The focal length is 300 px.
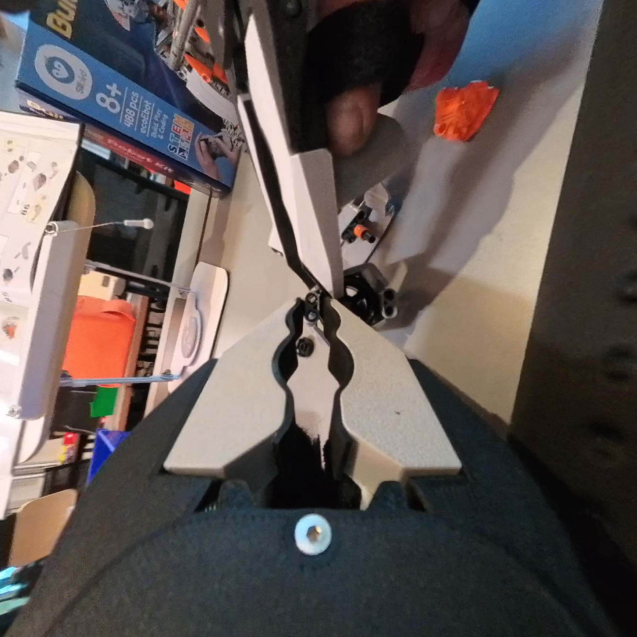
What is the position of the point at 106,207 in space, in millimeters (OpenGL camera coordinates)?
(-915, 478, -1293)

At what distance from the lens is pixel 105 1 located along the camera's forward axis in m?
0.32

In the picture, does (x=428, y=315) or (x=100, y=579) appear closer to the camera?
(x=100, y=579)

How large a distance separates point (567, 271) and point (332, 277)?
8.4 centimetres

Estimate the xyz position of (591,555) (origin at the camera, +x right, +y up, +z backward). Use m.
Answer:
(0.075, -0.065, -0.080)

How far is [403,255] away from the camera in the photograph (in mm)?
174

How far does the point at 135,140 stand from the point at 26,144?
0.11m

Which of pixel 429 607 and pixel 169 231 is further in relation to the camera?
pixel 169 231

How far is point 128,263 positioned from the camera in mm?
1374

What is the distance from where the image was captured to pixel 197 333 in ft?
1.38

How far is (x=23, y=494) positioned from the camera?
349.7 centimetres

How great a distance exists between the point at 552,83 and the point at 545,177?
4.2 centimetres

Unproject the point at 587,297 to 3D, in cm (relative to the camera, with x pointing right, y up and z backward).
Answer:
(8.2, 0.6, -9.2)

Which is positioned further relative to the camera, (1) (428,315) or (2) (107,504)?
(1) (428,315)

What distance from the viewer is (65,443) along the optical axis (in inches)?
132.89

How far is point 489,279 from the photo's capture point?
134 mm

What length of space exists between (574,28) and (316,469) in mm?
254

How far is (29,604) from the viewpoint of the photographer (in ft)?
0.14

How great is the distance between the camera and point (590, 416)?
0.09 metres

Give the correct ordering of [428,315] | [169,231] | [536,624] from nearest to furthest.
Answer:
[536,624]
[428,315]
[169,231]

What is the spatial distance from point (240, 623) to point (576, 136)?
160mm

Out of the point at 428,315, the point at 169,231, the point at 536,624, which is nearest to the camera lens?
the point at 536,624

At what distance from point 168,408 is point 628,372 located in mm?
124
